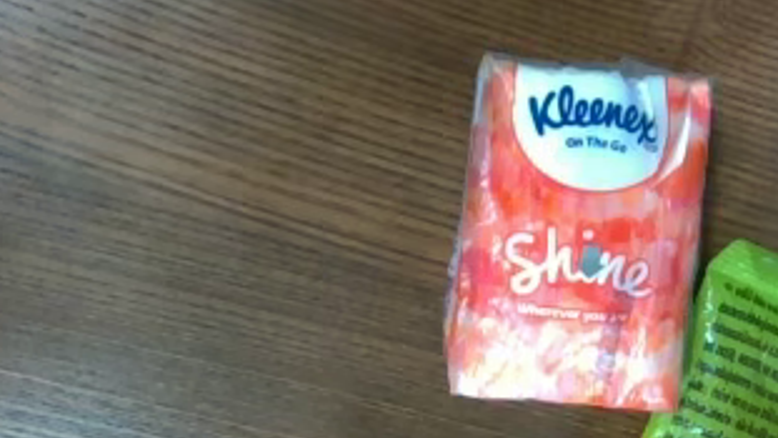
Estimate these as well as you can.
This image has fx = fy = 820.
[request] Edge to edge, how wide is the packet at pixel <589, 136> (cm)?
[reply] 5.1 cm
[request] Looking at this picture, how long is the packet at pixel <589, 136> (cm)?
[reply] 7.3 cm
